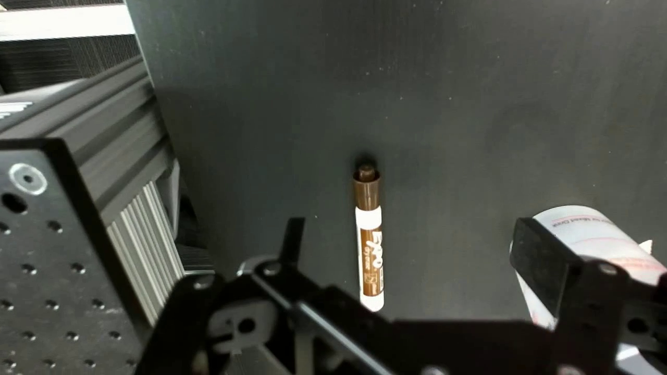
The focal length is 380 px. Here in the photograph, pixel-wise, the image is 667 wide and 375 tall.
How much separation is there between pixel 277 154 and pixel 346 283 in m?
0.127

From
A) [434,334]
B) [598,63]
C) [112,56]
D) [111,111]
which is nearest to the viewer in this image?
[434,334]

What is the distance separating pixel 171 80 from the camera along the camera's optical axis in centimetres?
22.1

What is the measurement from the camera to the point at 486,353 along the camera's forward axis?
3.34 inches

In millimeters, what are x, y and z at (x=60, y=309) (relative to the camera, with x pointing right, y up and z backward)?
(-139, -61, -193)

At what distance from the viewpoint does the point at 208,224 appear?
28.1cm

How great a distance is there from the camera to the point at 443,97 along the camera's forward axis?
223 millimetres

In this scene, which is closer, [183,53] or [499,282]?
[183,53]

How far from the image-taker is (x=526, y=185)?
0.254m

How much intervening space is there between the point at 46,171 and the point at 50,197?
1.2 cm

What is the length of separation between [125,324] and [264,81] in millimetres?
150

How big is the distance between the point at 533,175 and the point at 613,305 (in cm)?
17.3

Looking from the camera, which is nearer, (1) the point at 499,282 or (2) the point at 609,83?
(2) the point at 609,83

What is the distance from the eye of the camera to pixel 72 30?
2.297 ft

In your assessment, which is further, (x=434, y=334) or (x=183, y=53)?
(x=183, y=53)

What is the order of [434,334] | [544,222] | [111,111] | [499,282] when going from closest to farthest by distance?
[434,334]
[111,111]
[544,222]
[499,282]

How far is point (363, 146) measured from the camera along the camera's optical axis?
0.794ft

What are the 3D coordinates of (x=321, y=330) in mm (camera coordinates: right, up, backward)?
(-3, -32, -86)

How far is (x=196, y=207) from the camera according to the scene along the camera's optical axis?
0.895 ft

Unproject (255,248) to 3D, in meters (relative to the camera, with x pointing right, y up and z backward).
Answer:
(-0.062, -0.046, -0.294)

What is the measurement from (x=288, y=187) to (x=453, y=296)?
0.166 m

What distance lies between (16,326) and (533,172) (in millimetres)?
311

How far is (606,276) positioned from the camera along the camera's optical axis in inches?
4.40
